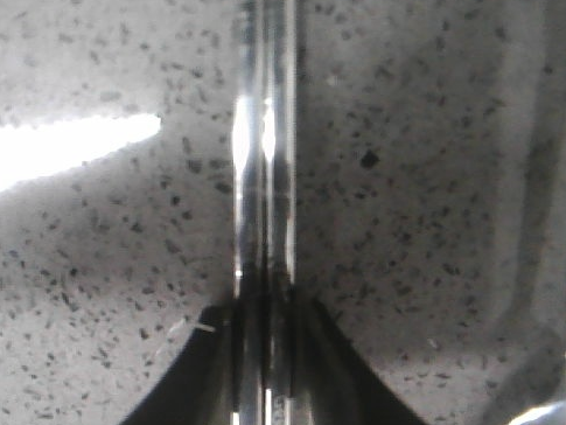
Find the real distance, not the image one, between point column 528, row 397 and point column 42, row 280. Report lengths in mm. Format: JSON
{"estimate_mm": 112}
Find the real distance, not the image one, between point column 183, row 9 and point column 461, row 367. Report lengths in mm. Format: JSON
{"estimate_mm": 98}
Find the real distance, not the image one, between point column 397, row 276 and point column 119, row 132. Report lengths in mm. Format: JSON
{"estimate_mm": 65}
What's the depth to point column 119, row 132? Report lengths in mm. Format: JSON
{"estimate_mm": 107}
